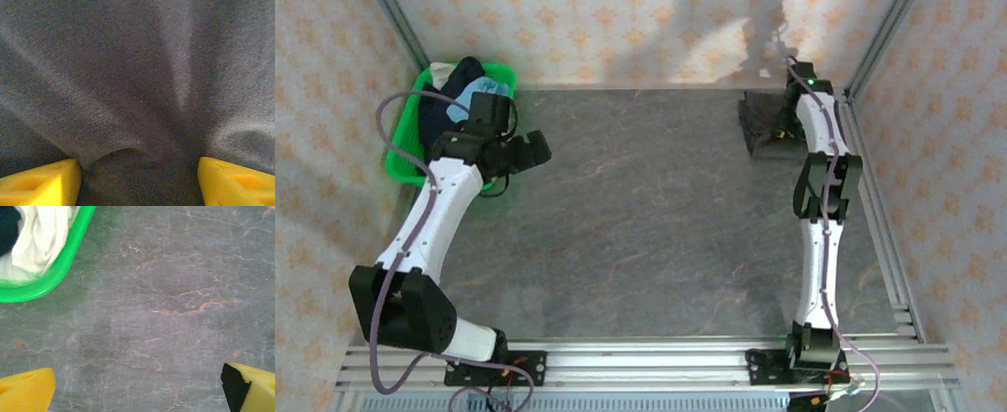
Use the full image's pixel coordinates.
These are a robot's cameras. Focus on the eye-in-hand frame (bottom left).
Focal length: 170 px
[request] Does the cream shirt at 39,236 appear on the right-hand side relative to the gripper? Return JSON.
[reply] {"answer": false}
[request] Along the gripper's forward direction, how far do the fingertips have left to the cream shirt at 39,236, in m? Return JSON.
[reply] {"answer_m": 0.116}
